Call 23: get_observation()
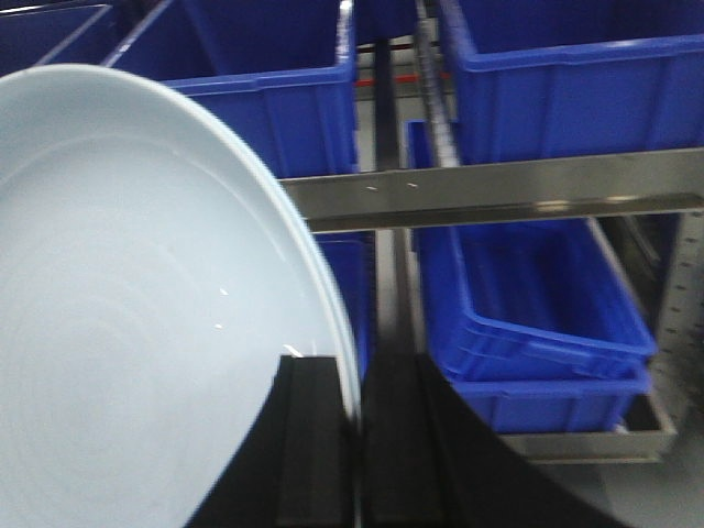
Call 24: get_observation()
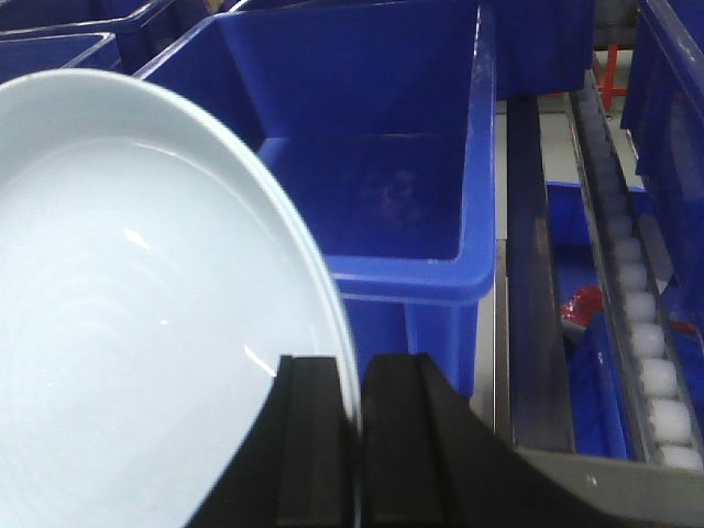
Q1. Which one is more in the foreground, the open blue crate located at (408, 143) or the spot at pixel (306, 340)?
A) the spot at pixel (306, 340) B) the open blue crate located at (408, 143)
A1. A)

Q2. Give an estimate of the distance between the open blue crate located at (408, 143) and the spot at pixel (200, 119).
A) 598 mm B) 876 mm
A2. A)

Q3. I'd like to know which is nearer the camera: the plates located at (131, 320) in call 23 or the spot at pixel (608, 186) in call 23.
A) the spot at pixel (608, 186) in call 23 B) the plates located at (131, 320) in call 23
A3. B)

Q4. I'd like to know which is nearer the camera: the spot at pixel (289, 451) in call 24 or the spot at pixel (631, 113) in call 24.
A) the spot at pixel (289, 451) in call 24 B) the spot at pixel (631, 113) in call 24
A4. A)

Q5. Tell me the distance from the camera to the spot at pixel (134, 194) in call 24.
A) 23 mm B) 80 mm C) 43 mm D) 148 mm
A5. D)

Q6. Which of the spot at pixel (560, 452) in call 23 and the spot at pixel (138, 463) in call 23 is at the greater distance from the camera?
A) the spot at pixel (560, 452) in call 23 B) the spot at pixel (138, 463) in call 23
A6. A)

